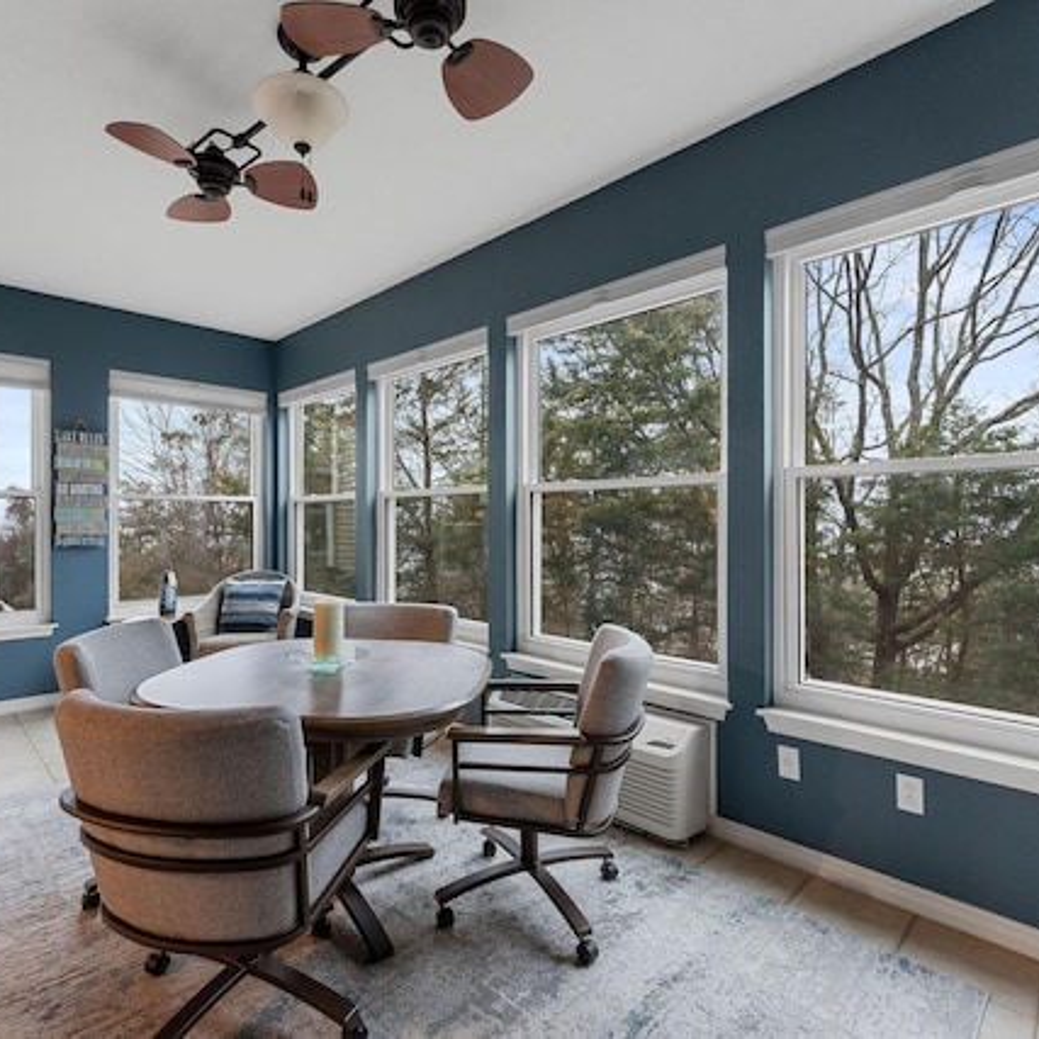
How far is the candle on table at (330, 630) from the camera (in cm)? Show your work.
Opposite edges: (329, 599), (327, 660)
Actual size ≈ 21.4 cm
Size in the image = √((329 − 327)² + (660 − 599)²) = 61 px
Focal length ≈ 680 px
Distance from the camera = focal length × actual size / size in the image = 680 × 21.4 / 61 = 238.6 cm
